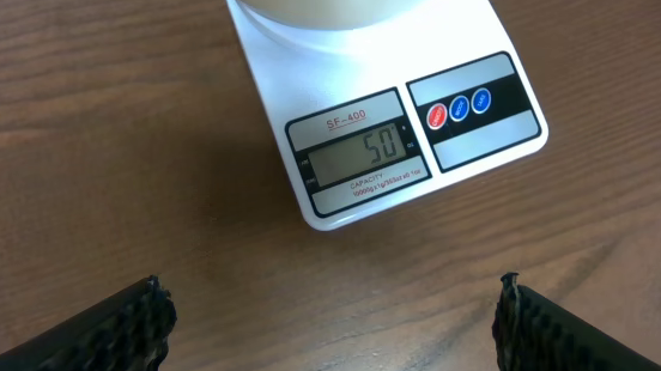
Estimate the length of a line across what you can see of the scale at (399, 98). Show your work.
True size ~ 15.1 cm
Edge pixels: (267, 115), (505, 30)
Size in the image = sqrt((505 - 267)**2 + (115 - 30)**2) = 253 px
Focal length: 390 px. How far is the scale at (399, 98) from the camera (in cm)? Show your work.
Depth = focal length * true size / size in the image = 390 * 15.1 / 253 = 23.3 cm
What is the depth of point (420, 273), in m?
0.22
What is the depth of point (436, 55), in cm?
22.7
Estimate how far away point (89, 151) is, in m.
0.22
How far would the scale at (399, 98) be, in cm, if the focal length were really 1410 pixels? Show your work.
Depth = focal length * true size / size in the image = 1410 * 15.1 / 253 = 84.2 cm
